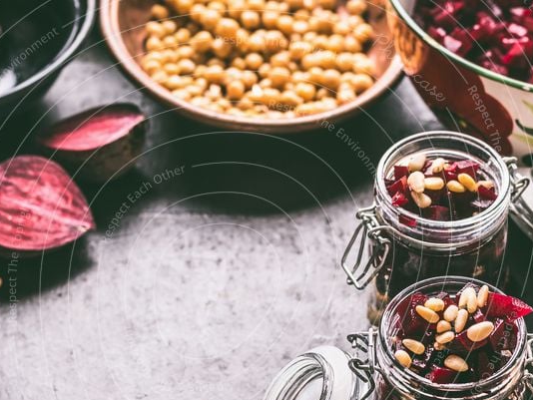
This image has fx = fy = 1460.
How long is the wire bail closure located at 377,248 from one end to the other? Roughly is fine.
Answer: 5 centimeters
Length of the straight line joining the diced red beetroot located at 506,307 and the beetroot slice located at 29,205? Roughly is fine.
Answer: 34 centimeters
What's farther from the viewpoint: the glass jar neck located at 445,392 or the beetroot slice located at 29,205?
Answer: the beetroot slice
